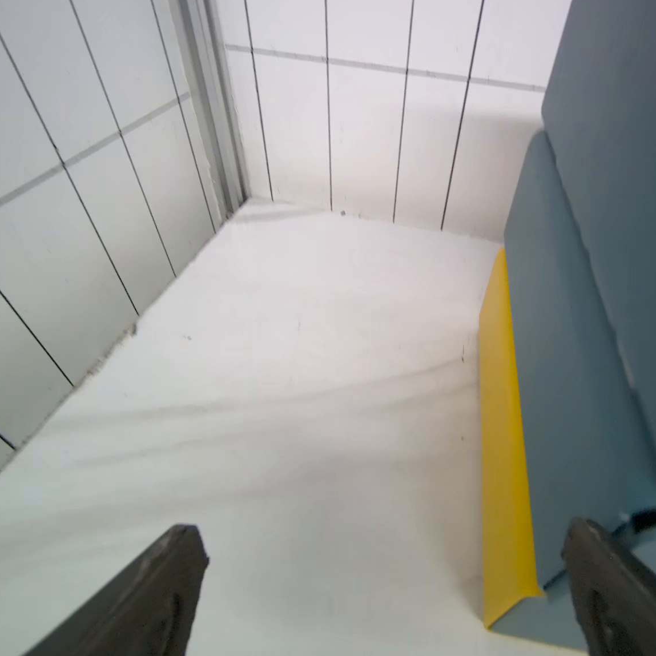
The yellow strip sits 9.5 centimeters from the gripper's fingertips.
